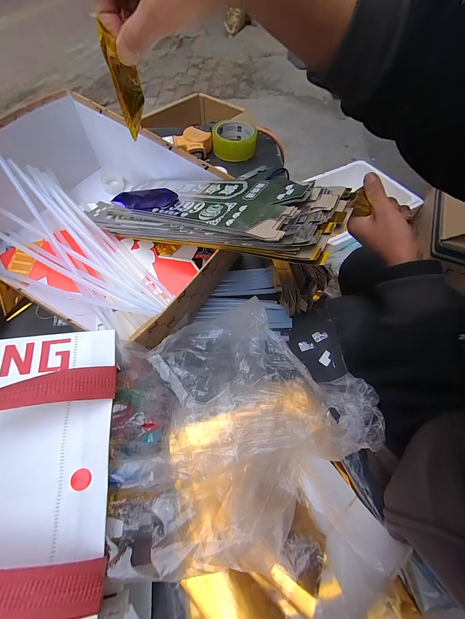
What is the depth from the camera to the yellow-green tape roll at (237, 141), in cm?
54.1
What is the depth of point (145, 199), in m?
0.306
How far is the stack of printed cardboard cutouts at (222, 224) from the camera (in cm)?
30.3
